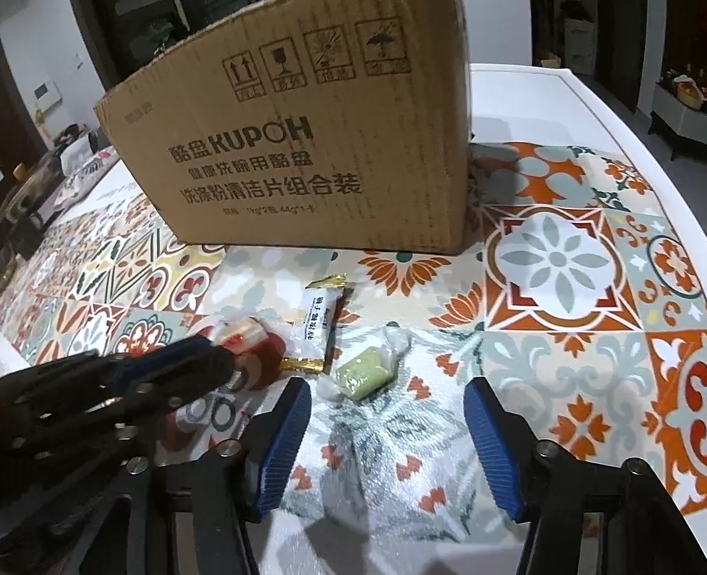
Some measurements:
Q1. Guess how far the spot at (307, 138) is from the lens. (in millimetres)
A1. 142

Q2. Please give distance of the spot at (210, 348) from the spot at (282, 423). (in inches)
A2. 2.5

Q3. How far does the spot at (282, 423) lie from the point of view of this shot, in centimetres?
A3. 9.1

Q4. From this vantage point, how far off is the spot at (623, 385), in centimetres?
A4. 11.1

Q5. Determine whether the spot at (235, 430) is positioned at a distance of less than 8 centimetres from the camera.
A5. No.

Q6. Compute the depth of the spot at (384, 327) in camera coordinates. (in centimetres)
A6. 16.7

